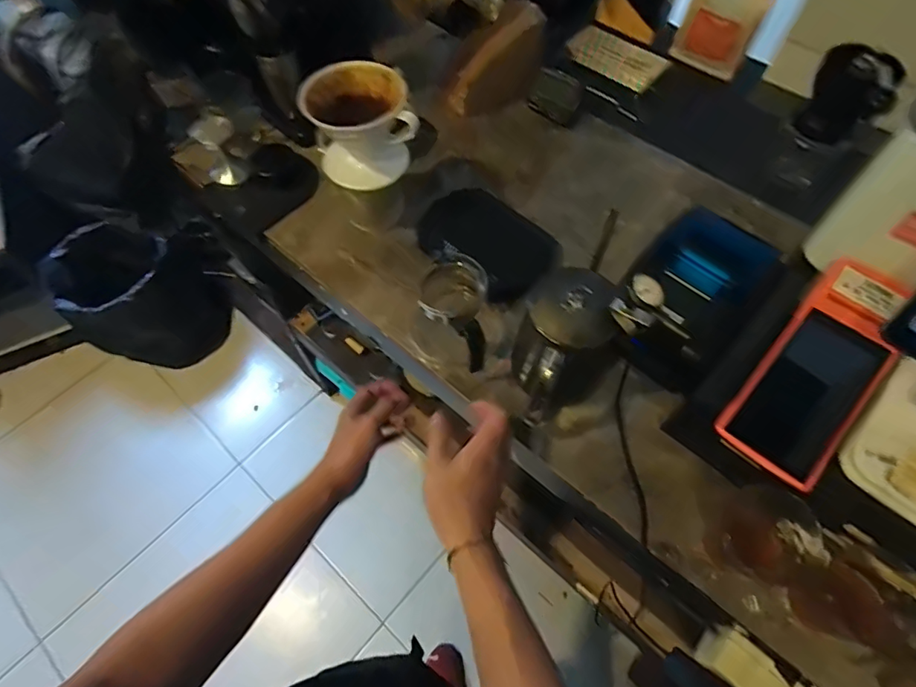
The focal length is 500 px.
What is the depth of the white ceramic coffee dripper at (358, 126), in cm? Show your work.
Opposite edges: (358, 60), (358, 190)
Actual size ≈ 15.3 cm
Size in pixels = 190 - 60 = 130 px
Depth = focal length × actual size / size in pixels = 500 × 15.3 / 130 = 58.8 cm
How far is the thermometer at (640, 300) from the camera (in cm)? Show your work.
Opposite edges: (658, 282), (620, 328)
Actual size ≈ 5.3 cm
Size in pixels = √((658 - 620)² + (328 - 282)²) = 60 px
Depth = focal length × actual size / size in pixels = 500 × 5.3 / 60 = 44.2 cm
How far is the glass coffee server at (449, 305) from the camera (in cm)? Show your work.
Opposite edges: (452, 252), (446, 373)
Actual size ≈ 13.6 cm
Size in pixels = √((452 - 446)² + (373 - 252)²) = 121 px
Depth = focal length × actual size / size in pixels = 500 × 13.6 / 121 = 56.2 cm
